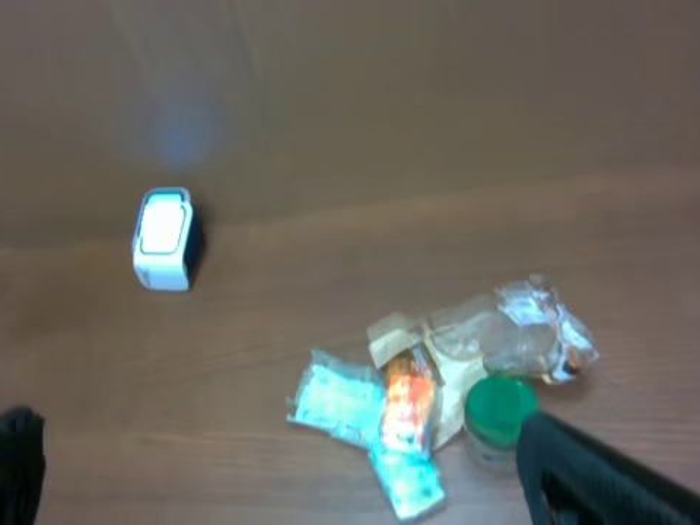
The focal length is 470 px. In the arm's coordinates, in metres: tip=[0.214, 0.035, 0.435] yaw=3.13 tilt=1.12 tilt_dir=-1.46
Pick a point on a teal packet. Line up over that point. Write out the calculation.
Teal packet: pixel (407, 473)
Where the gripper would land: below the picture
Gap right in the picture: about 0.014 m
Gap up in the picture: about 0.098 m
Picture right, in the arm's axes = (cos(yaw), sin(yaw)) = (cos(3.13), sin(3.13)) = (-1.000, 0.012)
Picture up, in the arm's axes = (-sin(yaw), cos(yaw)) = (-0.012, -1.000)
Move = gap right * picture right + gap up * picture up = 0.014 * (-1.000, 0.012) + 0.098 * (-0.012, -1.000) = (-0.015, -0.098) m
New position = tip + move = (0.214, 0.035) + (-0.015, -0.098) = (0.199, -0.063) m
Distance to move = sqrt((-0.015)^2 + (-0.098)^2) = 0.099 m
Lined up to begin with (within 0.02 m)? 0.099 >= 0.02, so no
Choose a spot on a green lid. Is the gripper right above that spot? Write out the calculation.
Green lid: pixel (502, 403)
Where the gripper would land: below the picture
Gap right in the picture: about 0.110 m
Gap up in the picture: about 0.140 m
Picture right, in the arm's axes = (cos(yaw), sin(yaw)) = (cos(3.13), sin(3.13)) = (-1.000, 0.012)
Picture up, in the arm's axes = (-sin(yaw), cos(yaw)) = (-0.012, -1.000)
Move = gap right * picture right + gap up * picture up = 0.110 * (-1.000, 0.012) + 0.140 * (-0.012, -1.000) = (-0.112, -0.139) m
New position = tip + move = (0.214, 0.035) + (-0.112, -0.139) = (0.102, -0.104) m
Distance to move = sqrt((-0.112)^2 + (-0.139)^2) = 0.179 m
Lined up (within 0.02 m)? 0.179 >= 0.02, so no
